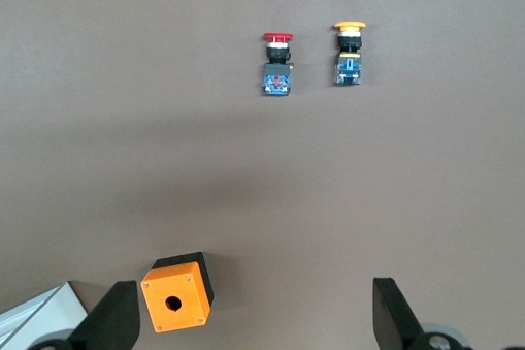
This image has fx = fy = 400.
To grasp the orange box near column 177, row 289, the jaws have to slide left.
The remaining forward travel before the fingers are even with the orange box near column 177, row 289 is 0.35 m.
